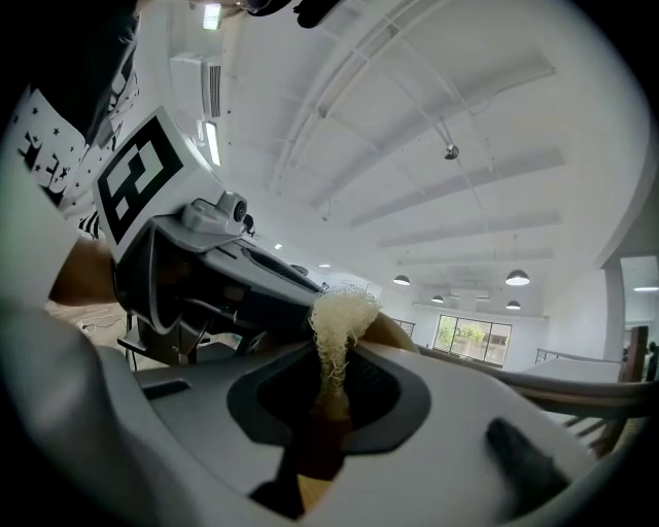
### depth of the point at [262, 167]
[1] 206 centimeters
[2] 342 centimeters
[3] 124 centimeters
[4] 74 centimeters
2

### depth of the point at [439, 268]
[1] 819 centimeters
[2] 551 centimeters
2

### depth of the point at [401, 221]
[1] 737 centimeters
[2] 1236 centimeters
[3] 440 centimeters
3

